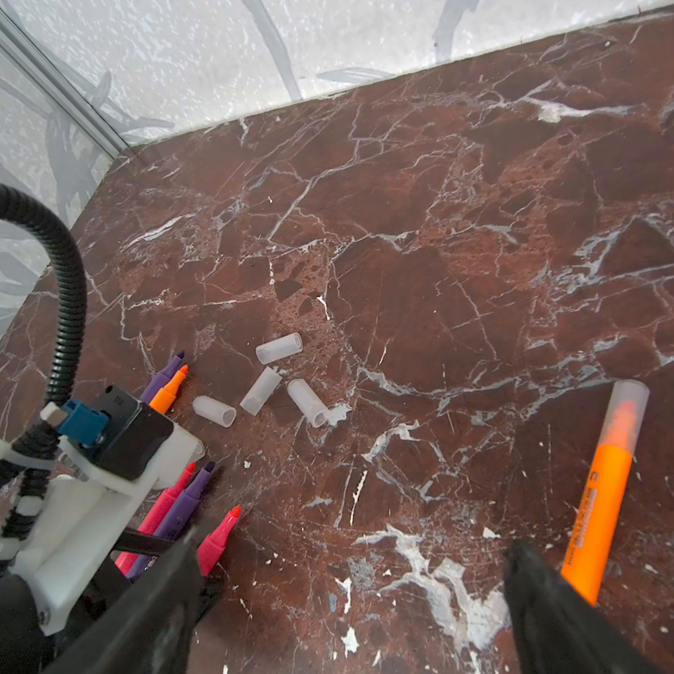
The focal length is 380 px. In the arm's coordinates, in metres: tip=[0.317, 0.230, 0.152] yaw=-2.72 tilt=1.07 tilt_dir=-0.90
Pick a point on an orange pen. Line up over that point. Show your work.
Orange pen: pixel (609, 473)
Where the gripper would land: (448, 573)
Gap right in the image ≈ 0.087 m
Gap up in the image ≈ 0.038 m
Image right, in the arm's axes = (cos(yaw), sin(yaw)) = (cos(-2.72), sin(-2.72)) = (-0.912, -0.409)
Image up, in the arm's axes = (-sin(yaw), cos(yaw)) = (0.409, -0.912)
Move = gap right × image right + gap up × image up = 0.087 × (-0.912, -0.409) + 0.038 × (0.409, -0.912) = (-0.064, -0.070) m
Target = tip + move = (0.317, 0.230) + (-0.064, -0.070) = (0.253, 0.160) m
Length of the move = √((-0.064)² + (-0.070)²) = 0.095 m
Lined up before moving (within 0.02 m)? 0.095 ≥ 0.02, so no
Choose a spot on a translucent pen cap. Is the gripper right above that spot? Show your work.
Translucent pen cap: pixel (620, 431)
Where the gripper would land: (448, 573)
Gap right in the image ≈ 0.097 m
Gap up in the image ≈ 0.056 m
Image right, in the arm's axes = (cos(yaw), sin(yaw)) = (cos(-2.72), sin(-2.72)) = (-0.912, -0.409)
Image up, in the arm's axes = (-sin(yaw), cos(yaw)) = (0.409, -0.912)
Move = gap right × image right + gap up × image up = 0.097 × (-0.912, -0.409) + 0.056 × (0.409, -0.912) = (-0.066, -0.091) m
Target = tip + move = (0.317, 0.230) + (-0.066, -0.091) = (0.251, 0.139) m
Length of the move = √((-0.066)² + (-0.091)²) = 0.112 m
Lined up (within 0.02 m)? 0.112 ≥ 0.02, so no
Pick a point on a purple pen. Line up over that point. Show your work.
Purple pen: pixel (178, 515)
Where the gripper would land: (448, 573)
Gap right in the image ≈ -0.187 m
Gap up in the image ≈ 0.037 m
Image right, in the arm's axes = (cos(yaw), sin(yaw)) = (cos(-2.72), sin(-2.72)) = (-0.912, -0.409)
Image up, in the arm's axes = (-sin(yaw), cos(yaw)) = (0.409, -0.912)
Move = gap right × image right + gap up × image up = -0.187 × (-0.912, -0.409) + 0.037 × (0.409, -0.912) = (0.186, 0.043) m
Target = tip + move = (0.317, 0.230) + (0.186, 0.043) = (0.503, 0.273) m
Length of the move = √(0.186² + 0.043²) = 0.191 m
Lined up before moving (within 0.02 m)? 0.191 ≥ 0.02, so no
